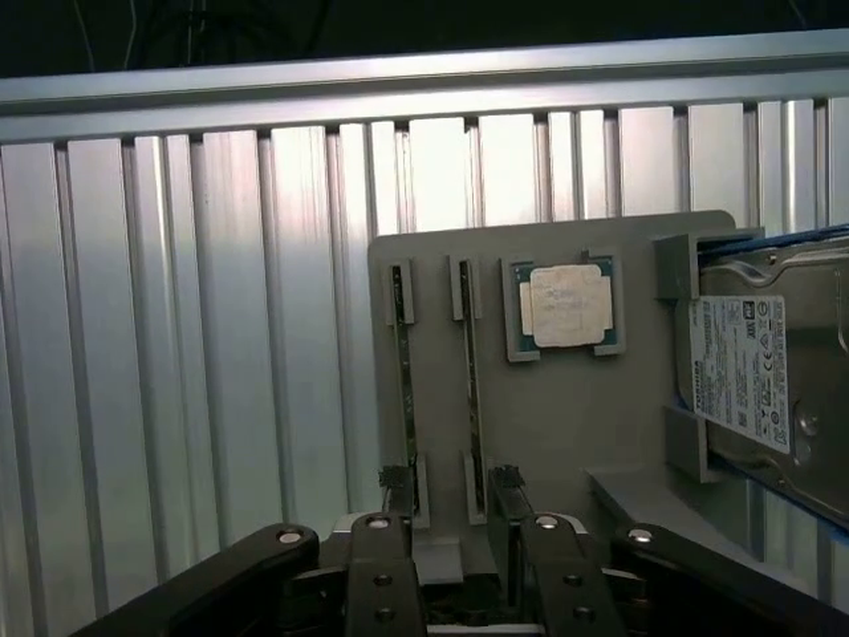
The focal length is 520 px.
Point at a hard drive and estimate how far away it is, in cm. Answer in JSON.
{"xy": [762, 337], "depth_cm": 21.0}
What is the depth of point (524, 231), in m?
0.292
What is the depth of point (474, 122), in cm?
30.0
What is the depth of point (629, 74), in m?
0.295
